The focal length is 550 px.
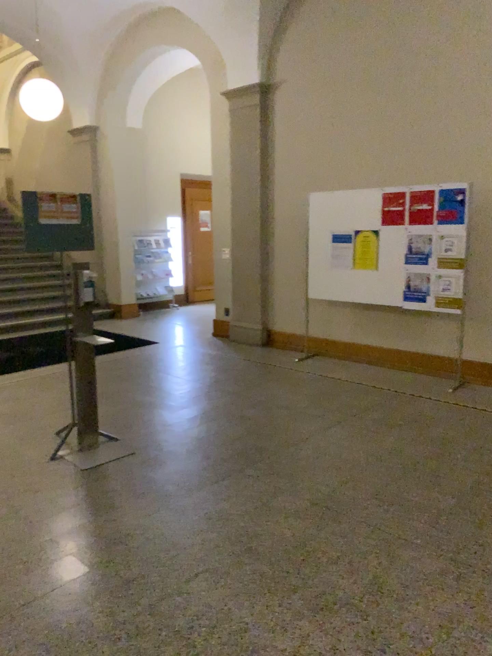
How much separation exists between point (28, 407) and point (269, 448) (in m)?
2.24

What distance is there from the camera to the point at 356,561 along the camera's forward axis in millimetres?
2570

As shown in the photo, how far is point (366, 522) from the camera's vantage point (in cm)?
290

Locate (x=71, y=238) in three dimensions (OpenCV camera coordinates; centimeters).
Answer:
(-122, -58, 384)

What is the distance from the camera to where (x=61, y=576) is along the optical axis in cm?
248

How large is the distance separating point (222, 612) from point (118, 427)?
7.37 feet

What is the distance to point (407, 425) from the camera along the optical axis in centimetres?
427

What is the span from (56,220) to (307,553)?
2.70 m

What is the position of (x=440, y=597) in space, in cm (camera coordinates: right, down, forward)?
(83, 117, 232)

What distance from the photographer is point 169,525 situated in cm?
289

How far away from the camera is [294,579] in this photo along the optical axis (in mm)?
2439

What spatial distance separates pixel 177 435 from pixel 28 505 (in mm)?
1250

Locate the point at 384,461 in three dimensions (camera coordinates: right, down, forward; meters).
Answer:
(0.93, 0.94, 3.65)

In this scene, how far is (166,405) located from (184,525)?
1.98 metres

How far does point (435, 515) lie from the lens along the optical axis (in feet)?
9.74

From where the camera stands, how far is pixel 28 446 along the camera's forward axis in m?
3.97

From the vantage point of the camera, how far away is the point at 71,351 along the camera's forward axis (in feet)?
12.8
